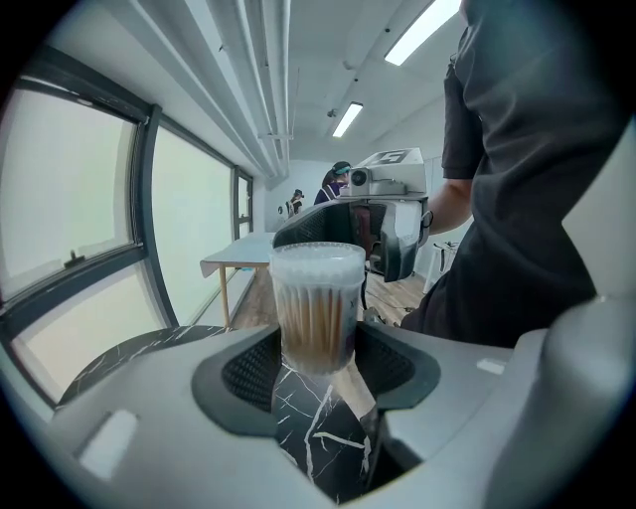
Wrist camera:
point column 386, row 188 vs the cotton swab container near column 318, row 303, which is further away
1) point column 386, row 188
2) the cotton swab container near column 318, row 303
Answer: 1
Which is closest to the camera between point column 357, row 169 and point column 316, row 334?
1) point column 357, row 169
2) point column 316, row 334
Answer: 2
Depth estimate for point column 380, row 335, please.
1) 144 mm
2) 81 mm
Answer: 2
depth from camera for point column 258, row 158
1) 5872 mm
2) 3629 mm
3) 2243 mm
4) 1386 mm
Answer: 3
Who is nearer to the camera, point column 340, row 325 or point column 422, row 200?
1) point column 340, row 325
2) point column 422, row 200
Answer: 1
